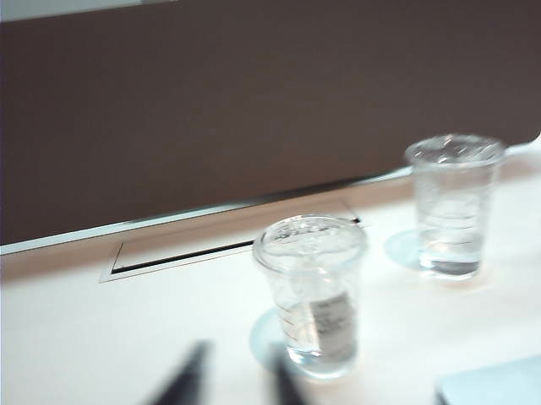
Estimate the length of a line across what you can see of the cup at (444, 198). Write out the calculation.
Physical size ~ 16.1 cm
Edge pixels: (429, 268), (458, 134)
Size in pixels = sqrt((458 - 429)**2 + (268 - 134)**2) = 137 px
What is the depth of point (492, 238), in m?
0.51
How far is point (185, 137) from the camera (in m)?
0.63
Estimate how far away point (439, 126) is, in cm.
70.6
